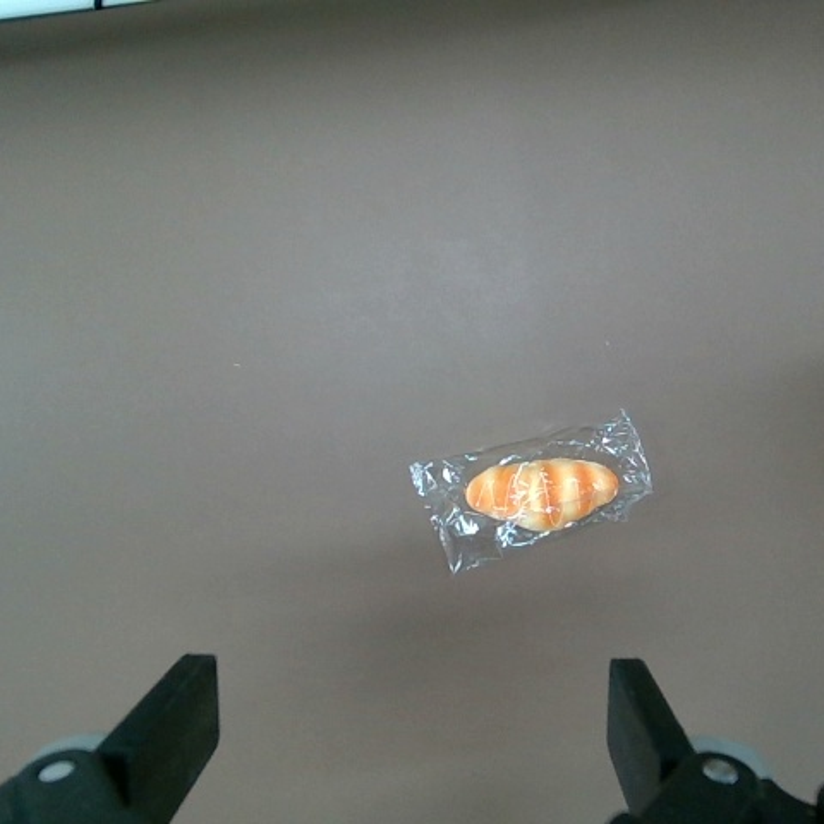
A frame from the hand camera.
The axial distance from the jaws to the wrapped roll at (538, 488) is 17.1 in.
Laterally, the wrapped roll at (538, 488) lies away from the gripper tips by 3.4 in right.
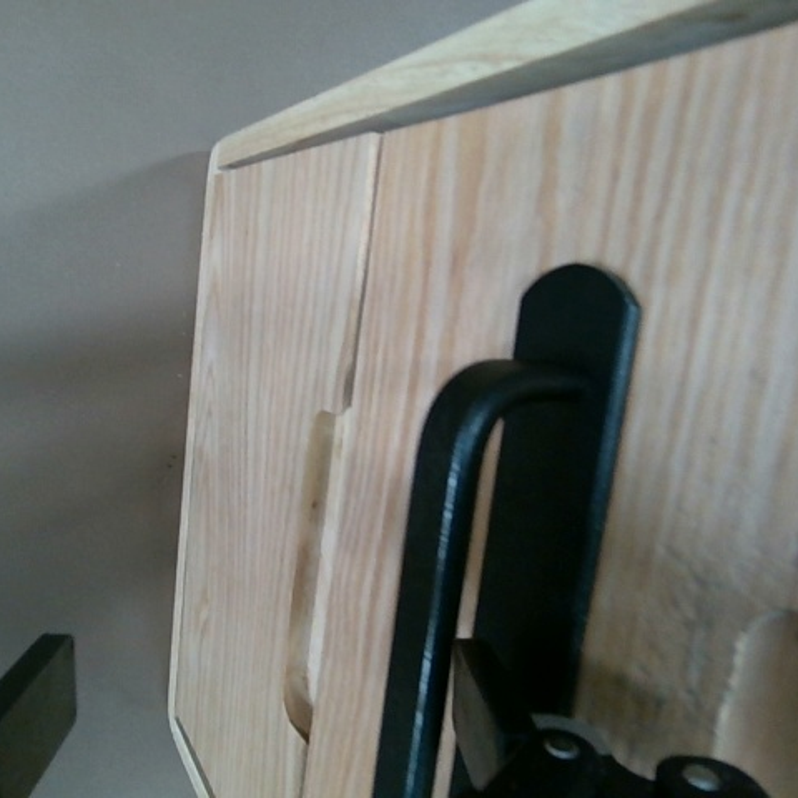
Laterally, the drawer at (720, 300) lies away from the gripper tips by 3.4 in right.
